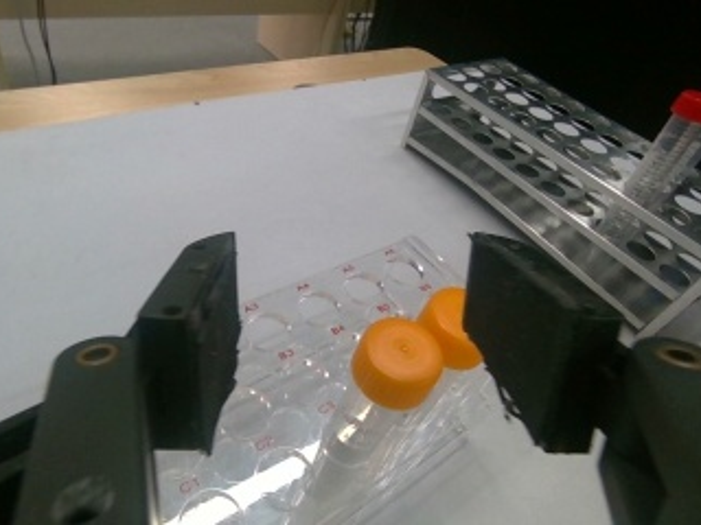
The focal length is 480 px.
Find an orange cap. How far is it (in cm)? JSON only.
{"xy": [395, 366], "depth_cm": 11.1}
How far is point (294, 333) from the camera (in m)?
0.179
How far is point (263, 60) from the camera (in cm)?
217.2
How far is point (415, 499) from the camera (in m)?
0.211
